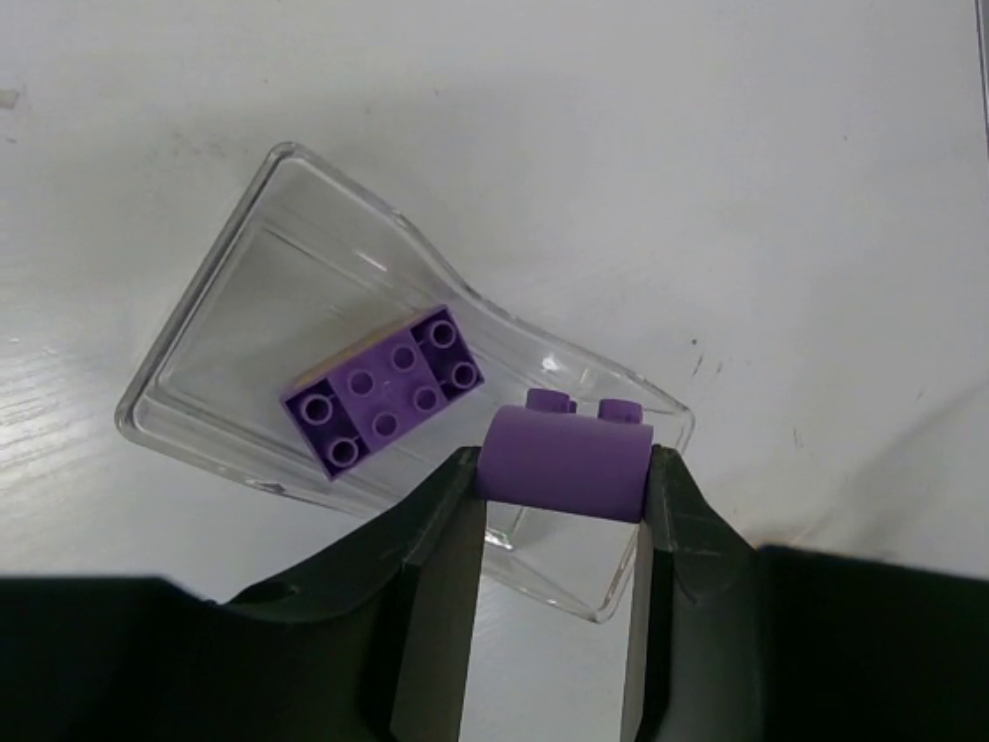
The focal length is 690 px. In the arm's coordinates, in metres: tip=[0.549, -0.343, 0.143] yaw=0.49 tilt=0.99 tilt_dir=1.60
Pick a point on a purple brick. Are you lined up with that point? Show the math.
Purple brick: pixel (568, 461)
Spot straight below the gripper: (534, 466)
Offset right in the image: about -0.006 m (measured parallel to the ground, though from here the point appears right of the landing spot)
Offset up in the image: about 0.003 m
Image right, in the arm's axes = (cos(yaw), sin(yaw)) = (cos(0.49), sin(0.49)) = (0.882, 0.471)
Image up, in the arm's axes = (-sin(yaw), cos(yaw)) = (-0.471, 0.882)
Move = offset right * image right + offset up * image up = -0.006 * (0.882, 0.471) + 0.003 * (-0.471, 0.882) = (-0.007, 0.000) m
New position = tip + move = (0.549, -0.343) + (-0.007, 0.000) = (0.542, -0.343) m
Length of the move = sqrt((-0.007)^2 + 0.000^2) = 0.007 m
Lined up (within 0.02 m)? 0.007 < 0.02, so yes
